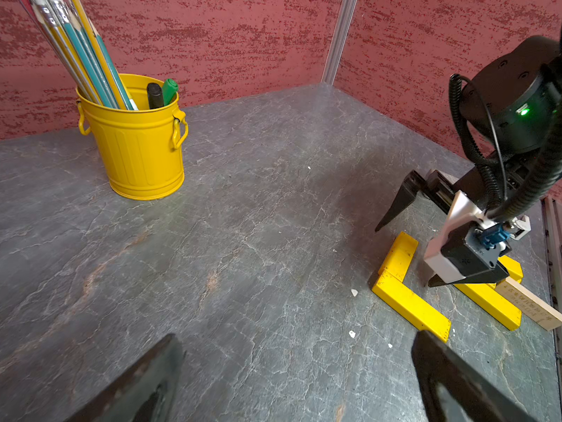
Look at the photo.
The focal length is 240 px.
Operator: What's farther from the viewpoint: point <544, 398> or point <295, 53>?
Robot: Point <295, 53>
Operator: For this image, determine the depth of point <386, 332>.
Robot: 10.4 inches
Operator: Distance of point <264, 349> relative to point <144, 34>?
Robot: 19.0 inches
Operator: How far is point <295, 53> away from point <355, 199>?
Robot: 19.4 inches
